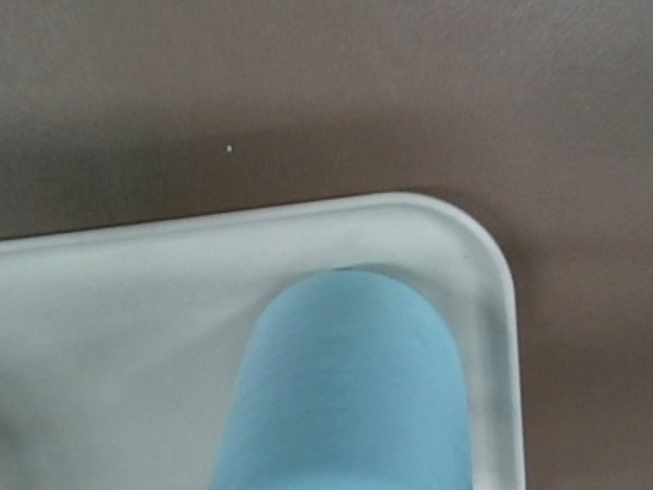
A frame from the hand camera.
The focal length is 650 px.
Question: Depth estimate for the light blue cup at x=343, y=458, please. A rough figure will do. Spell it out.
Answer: One hundred twenty-four millimetres.

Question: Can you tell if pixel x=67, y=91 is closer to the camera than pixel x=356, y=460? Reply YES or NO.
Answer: NO.

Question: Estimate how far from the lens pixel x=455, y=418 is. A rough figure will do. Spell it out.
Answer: One hundred fifty-four millimetres.

